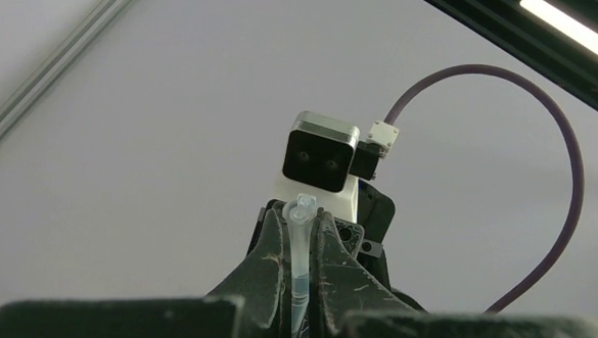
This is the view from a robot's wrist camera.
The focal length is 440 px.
How much distance separates the camera from pixel 9,42 (centimetres)?

70.6

Need depth of pixel 359,161 from the camera. Measure in centimetres.

28.6

How far into the scene is pixel 247,10, counting from the camera (centimetres)?

81.2

How far does pixel 222,234 sit from pixel 235,246 (centimetres)?

3.0

camera to pixel 235,246 distance pls
Measure in centimetres.

72.7

How far away from the viewer does pixel 522,259 sit (centimetres)?

70.3

Which is farther away in this picture, pixel 222,234 or pixel 518,49?

pixel 518,49

